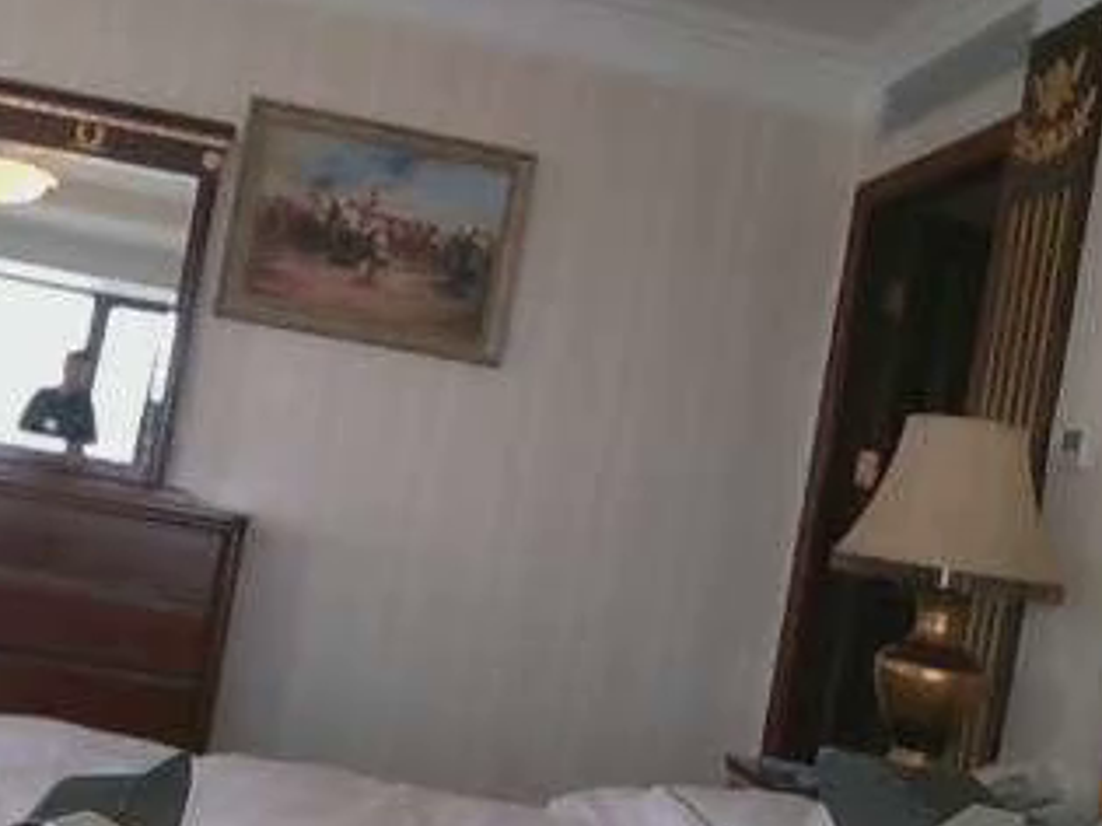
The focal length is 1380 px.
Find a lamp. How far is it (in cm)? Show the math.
Position in the image: (953, 523)
Endpoints: (911, 417), (977, 703)
Apparent size = √((977 - 911)² + (703 - 417)²) = 294 px
Actual size ≈ 55.4 cm
Distance = focal length · actual size / apparent size = 1380 · 55.4 / 294 = 260.0 cm
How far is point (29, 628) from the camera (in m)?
3.17
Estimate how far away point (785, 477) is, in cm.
391.2
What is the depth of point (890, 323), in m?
3.77
